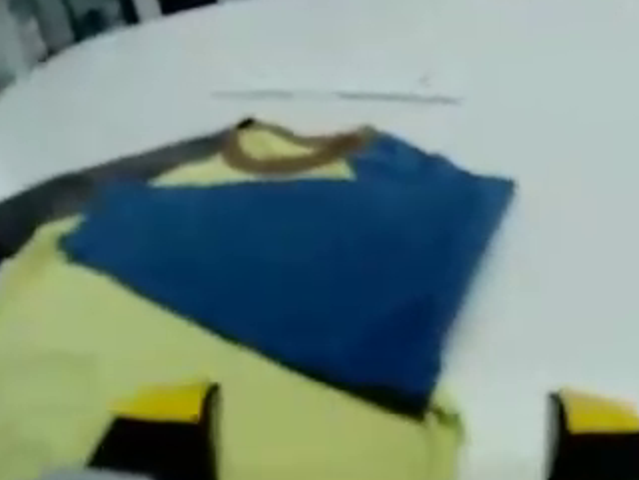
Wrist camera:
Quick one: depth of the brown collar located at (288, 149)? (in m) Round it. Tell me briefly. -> 0.32 meters, roughly.
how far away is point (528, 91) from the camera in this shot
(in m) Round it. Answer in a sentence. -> I'd estimate 0.29 meters.
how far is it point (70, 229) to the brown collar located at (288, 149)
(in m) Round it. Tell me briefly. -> roughly 0.20 meters
